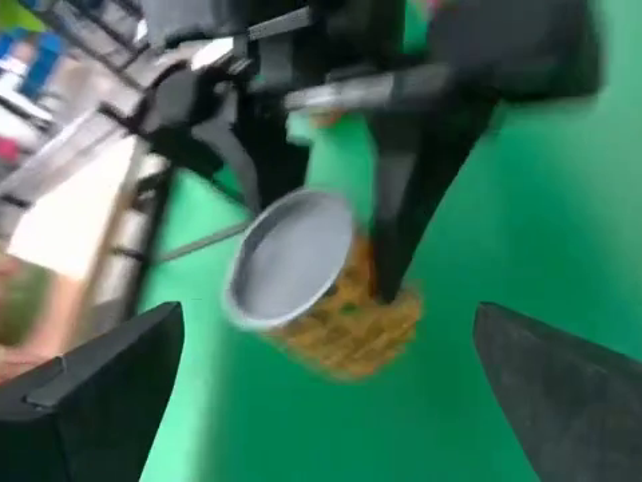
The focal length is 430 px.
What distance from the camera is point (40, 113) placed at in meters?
4.859

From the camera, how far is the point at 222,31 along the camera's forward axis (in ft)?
0.571

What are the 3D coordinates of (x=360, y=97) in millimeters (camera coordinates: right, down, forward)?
(13, -51, 154)

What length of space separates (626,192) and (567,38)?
0.164m

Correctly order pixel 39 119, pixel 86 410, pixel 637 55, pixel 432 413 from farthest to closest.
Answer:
pixel 39 119
pixel 637 55
pixel 432 413
pixel 86 410

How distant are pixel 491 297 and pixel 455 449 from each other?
8.5 cm

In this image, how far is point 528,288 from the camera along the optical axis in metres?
0.246

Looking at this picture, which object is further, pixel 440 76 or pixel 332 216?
pixel 332 216

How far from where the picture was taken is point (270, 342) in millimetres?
345

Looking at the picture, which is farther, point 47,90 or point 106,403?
point 47,90

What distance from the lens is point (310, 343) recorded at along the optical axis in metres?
0.162

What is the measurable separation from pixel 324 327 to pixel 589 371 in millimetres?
96

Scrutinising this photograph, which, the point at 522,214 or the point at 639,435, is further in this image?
the point at 522,214

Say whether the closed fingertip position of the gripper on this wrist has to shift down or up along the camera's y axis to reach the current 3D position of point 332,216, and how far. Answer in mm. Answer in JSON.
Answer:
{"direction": "up", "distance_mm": 30}

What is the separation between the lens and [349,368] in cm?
17.8

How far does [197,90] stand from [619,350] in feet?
0.758

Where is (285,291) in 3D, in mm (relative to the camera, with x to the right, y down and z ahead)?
(-14, 19, 164)

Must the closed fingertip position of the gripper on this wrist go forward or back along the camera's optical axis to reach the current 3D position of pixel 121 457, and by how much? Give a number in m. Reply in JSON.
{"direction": "back", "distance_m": 0.036}

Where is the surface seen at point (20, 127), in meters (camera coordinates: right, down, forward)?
(-3.508, -1.321, 4.797)

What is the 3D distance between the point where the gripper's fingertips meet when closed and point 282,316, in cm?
4.7

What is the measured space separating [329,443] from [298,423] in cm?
2.9

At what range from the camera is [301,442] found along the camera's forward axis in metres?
0.284

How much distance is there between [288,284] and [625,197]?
0.629 feet

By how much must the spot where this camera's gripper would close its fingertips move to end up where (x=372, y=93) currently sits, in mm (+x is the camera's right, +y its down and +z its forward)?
(15, -70, 38)

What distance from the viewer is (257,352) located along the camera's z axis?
0.347 meters

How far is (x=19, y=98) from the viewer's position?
474.0 centimetres

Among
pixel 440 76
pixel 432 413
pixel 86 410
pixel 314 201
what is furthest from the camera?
pixel 432 413
